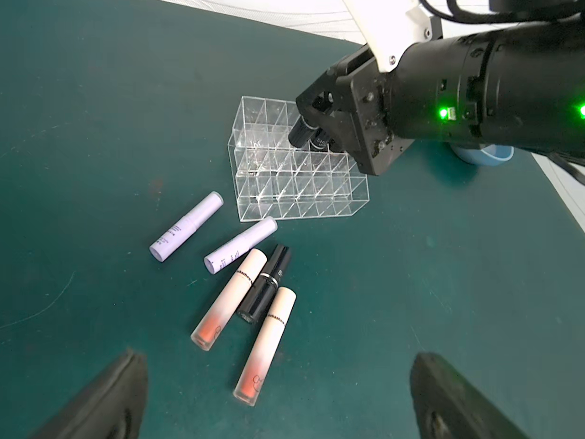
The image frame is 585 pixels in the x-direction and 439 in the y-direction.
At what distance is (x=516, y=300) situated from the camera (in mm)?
445

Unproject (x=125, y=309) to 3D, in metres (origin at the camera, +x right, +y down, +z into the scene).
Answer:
(-0.136, 0.067, 0.258)

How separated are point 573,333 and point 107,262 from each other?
1.908 ft

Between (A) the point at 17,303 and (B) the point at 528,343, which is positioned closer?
(A) the point at 17,303

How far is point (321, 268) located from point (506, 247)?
314mm

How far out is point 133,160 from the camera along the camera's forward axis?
0.31m

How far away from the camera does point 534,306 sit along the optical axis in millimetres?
454

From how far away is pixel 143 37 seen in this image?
1.246 ft

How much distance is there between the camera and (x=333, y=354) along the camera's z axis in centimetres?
31.4

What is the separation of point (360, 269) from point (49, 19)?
0.45 m

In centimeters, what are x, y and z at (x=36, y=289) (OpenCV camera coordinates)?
(-19.5, 4.9, 23.8)

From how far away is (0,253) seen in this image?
23.7 centimetres

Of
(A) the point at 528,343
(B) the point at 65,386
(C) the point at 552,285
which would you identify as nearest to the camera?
(B) the point at 65,386

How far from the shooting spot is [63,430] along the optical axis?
67mm

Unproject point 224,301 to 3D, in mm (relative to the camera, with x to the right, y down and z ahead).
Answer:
(-59, 65, 280)

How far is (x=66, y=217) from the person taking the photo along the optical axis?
26.5 centimetres

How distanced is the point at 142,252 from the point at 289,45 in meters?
0.38

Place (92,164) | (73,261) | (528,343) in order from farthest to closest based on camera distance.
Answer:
(528,343), (92,164), (73,261)

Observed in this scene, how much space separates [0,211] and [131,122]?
0.14m

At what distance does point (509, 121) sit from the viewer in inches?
5.70

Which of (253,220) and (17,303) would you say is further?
(253,220)

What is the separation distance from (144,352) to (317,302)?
160mm

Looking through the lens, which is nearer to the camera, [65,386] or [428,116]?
[428,116]
